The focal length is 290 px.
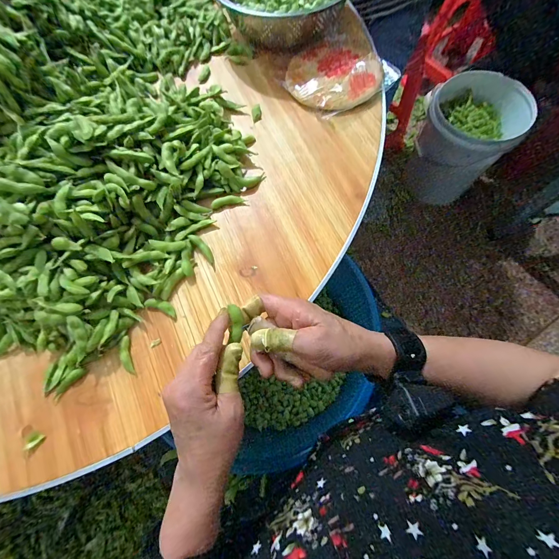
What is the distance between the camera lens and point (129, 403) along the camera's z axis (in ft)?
1.064

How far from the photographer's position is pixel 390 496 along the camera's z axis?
22.3cm

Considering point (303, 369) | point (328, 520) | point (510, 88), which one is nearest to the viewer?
point (328, 520)

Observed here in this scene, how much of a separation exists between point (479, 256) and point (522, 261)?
0.579 ft

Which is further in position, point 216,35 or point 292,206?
point 216,35

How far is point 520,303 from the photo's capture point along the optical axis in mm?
1091

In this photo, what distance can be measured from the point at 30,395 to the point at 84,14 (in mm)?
546

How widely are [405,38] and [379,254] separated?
68.4cm

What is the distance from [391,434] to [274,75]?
531mm

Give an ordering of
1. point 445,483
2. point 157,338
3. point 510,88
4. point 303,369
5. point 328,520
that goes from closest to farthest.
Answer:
1. point 445,483
2. point 328,520
3. point 303,369
4. point 157,338
5. point 510,88

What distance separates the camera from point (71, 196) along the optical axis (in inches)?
13.34

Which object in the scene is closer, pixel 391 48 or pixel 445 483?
pixel 445 483

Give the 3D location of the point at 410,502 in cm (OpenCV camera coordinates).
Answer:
(9.7, 16.5, 21.3)

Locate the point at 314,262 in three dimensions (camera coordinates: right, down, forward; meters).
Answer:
(0.045, -0.022, 0.368)

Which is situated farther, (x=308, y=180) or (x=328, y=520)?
(x=308, y=180)

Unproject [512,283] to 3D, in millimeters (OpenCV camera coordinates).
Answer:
(909, 14, 1120)

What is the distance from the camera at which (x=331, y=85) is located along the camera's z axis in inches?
17.28

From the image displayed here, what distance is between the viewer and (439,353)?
297mm

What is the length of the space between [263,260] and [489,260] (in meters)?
1.140

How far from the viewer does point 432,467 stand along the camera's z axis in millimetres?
215

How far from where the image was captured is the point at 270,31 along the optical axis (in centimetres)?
45.3

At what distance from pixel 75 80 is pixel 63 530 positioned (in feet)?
3.208

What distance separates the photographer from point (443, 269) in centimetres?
111.4
